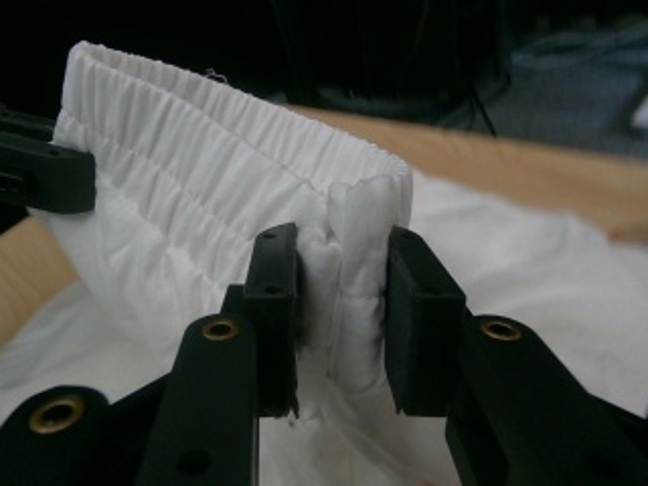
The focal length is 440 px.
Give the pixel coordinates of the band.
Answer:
[197,152]

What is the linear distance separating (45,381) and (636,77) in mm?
1864

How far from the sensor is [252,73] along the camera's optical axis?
4.753ft

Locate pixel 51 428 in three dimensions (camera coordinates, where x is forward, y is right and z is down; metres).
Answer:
(0.050, -0.033, 0.022)

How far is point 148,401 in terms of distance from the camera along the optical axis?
0.06 meters

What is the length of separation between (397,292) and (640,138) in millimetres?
1538

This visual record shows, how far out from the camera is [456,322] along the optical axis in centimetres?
7.6

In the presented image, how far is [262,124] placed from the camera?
169 millimetres

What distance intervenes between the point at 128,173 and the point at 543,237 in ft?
0.86

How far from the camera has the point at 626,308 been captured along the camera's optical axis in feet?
0.82

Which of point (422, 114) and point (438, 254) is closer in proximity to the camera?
point (438, 254)

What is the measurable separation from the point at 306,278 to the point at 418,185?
291 millimetres

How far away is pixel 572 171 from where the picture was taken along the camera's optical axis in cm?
34.2

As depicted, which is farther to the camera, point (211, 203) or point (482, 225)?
point (482, 225)

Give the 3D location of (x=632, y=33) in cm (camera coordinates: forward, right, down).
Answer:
(173.7, 115.7, -78.9)

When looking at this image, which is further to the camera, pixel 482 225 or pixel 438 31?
pixel 438 31

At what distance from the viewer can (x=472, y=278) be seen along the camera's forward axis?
0.946 ft

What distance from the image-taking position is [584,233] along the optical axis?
296 mm
